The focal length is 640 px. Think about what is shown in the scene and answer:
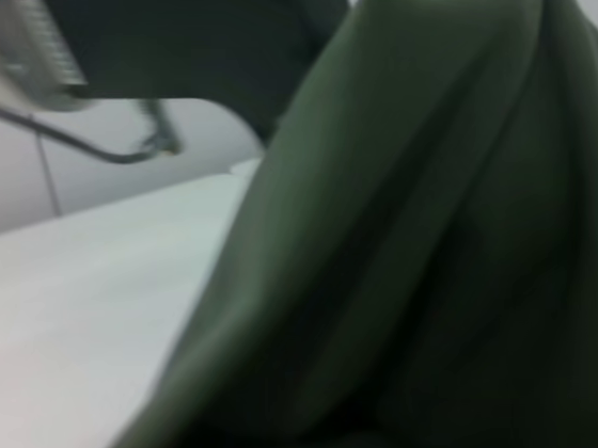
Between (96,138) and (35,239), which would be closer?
(35,239)

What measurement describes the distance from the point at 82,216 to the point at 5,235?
7.9cm

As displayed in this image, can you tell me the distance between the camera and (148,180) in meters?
0.86

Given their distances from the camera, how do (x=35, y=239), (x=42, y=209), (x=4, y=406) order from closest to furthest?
(x=4, y=406) < (x=35, y=239) < (x=42, y=209)

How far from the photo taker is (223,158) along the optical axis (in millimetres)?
915

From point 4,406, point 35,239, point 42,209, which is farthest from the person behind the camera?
point 42,209

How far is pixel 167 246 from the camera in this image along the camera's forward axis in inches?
23.30

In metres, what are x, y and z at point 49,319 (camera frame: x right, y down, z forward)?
(-0.183, 0.070, 0.479)

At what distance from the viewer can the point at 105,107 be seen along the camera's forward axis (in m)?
0.80

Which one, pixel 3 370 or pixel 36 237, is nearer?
pixel 3 370

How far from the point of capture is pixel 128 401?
0.37 meters

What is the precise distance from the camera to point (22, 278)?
561 mm

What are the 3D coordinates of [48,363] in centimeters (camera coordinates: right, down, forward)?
(-16.0, 8.9, 41.9)

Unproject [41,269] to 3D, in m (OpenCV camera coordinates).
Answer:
(-0.228, 0.040, 0.578)

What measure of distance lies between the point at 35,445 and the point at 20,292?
0.22m

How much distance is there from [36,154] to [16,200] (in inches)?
2.35

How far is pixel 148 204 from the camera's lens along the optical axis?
724 mm

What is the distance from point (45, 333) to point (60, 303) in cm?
4.7

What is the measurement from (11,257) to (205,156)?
0.34 meters

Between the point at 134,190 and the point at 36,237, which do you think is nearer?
the point at 36,237

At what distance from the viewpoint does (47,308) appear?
0.50 meters

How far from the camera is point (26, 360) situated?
42.7 cm

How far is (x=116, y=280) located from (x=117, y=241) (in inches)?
3.75
